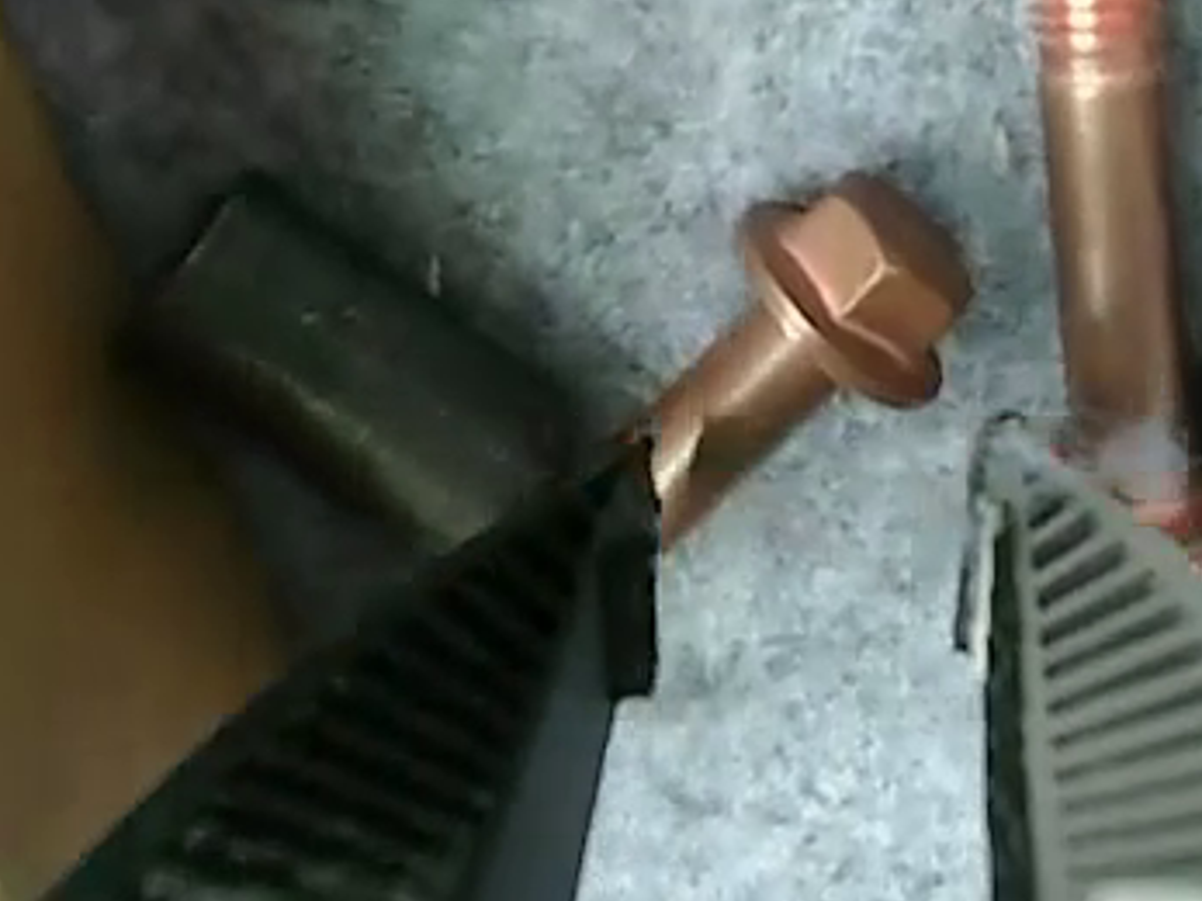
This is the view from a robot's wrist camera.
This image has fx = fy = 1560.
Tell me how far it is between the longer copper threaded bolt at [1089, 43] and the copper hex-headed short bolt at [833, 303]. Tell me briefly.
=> Somewhere around 27 millimeters.
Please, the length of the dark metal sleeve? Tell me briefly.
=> around 32 millimeters
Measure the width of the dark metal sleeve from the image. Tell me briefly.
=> Looks like 16 millimeters.
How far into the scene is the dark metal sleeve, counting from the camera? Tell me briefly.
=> 119 millimeters from the camera.
